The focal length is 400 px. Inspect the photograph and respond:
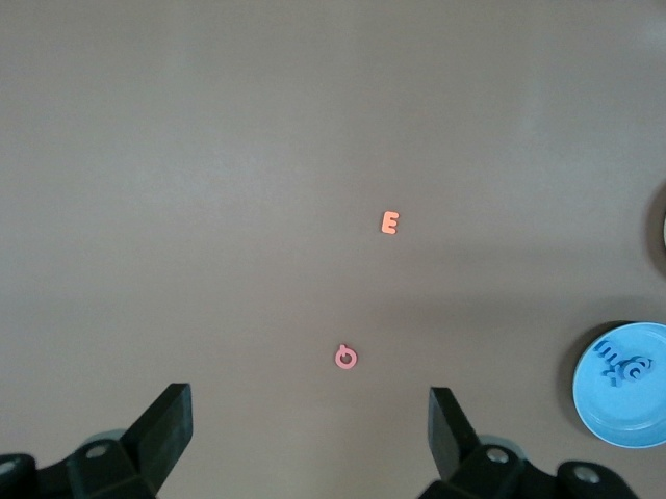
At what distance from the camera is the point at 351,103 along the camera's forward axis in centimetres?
59.3

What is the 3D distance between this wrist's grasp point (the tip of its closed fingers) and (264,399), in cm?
52.0

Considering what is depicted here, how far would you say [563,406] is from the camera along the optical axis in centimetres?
63.4

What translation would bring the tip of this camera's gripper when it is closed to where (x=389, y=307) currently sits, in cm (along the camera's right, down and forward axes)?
(9.3, 2.0, 45.9)

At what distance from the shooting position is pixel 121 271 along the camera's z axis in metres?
0.628

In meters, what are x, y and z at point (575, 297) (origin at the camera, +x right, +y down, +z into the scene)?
(0.369, 0.067, 0.615)

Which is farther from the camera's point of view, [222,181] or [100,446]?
[222,181]

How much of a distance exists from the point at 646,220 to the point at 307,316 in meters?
0.533

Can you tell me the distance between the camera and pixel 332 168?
1.980 ft

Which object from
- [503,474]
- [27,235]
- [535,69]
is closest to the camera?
[503,474]

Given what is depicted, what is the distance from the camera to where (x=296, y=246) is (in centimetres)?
61.7

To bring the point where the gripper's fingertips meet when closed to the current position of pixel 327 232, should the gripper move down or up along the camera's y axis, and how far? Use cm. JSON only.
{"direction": "up", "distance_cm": 9.5}

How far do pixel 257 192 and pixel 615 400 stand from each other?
25.37 inches

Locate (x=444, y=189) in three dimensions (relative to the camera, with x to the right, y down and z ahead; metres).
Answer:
(0.162, -0.096, 0.603)

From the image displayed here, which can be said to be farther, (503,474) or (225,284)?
(225,284)

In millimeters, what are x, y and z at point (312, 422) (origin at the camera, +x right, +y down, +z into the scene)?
(-38, 271, 646)

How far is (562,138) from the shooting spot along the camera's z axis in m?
0.591

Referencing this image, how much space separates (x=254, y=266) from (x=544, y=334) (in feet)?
1.515

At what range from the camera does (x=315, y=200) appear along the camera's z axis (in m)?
0.609

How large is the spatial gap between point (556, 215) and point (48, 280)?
2.600 feet

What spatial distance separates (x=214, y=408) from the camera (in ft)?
2.126

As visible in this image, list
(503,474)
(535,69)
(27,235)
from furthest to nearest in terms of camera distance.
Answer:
(27,235)
(535,69)
(503,474)

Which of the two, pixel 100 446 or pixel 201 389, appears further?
pixel 201 389

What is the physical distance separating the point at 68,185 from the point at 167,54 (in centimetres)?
25.1

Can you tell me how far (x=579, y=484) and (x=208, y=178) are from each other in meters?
0.598

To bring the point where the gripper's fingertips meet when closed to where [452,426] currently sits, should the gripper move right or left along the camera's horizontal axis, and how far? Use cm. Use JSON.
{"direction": "right", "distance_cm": 4.5}

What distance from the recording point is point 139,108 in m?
0.600
